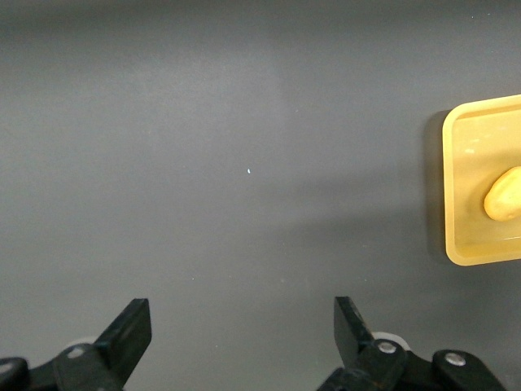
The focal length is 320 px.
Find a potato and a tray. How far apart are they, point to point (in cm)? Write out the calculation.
Potato: at (505, 195), depth ≈ 47.7 cm
Tray: at (456, 195), depth ≈ 51.8 cm
Gap across the image ≈ 4.9 cm
Depth gap = 51.8 - 47.7 = 4.1 cm
Straight-line distance = √(gap across the image² + depth gap²) = √(4.9² + 4.1²) = 6.4 cm
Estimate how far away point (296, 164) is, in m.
0.516
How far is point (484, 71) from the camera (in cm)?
47.9
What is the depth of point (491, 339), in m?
0.583
